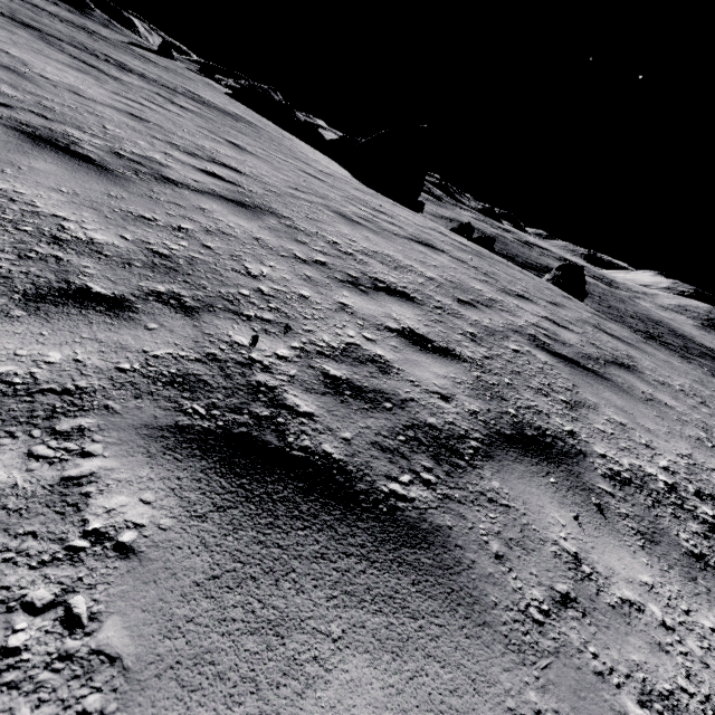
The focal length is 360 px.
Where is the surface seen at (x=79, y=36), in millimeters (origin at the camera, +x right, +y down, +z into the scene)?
(-13893, -16074, 17891)

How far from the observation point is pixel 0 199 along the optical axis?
7.32 ft

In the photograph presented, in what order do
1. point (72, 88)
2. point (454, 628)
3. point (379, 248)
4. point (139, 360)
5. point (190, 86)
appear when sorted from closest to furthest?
1. point (454, 628)
2. point (139, 360)
3. point (379, 248)
4. point (72, 88)
5. point (190, 86)

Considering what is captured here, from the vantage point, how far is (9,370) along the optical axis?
50.6 inches

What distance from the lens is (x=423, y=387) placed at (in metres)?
2.42

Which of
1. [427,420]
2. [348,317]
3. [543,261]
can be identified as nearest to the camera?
[427,420]

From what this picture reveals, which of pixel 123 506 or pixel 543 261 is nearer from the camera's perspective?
pixel 123 506

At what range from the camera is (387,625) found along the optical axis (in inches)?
42.9

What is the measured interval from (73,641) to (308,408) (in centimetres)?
112

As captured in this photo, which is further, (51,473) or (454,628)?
(454,628)

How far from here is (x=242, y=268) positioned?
285 cm

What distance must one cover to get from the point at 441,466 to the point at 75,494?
1.48m

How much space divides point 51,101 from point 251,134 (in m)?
8.91

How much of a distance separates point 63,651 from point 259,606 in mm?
431

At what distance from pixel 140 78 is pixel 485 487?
17.4 metres

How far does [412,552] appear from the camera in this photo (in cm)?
133

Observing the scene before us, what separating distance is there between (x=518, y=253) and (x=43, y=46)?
225 feet

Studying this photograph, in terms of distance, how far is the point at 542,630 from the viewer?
50.5 inches

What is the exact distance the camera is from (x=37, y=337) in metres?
1.46

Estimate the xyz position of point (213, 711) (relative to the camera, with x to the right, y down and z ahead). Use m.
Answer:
(-0.32, 0.79, 0.80)

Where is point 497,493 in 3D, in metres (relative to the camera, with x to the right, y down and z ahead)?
(0.71, 0.69, 1.81)

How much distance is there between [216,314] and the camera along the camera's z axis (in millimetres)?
2139

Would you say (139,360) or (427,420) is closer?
(139,360)
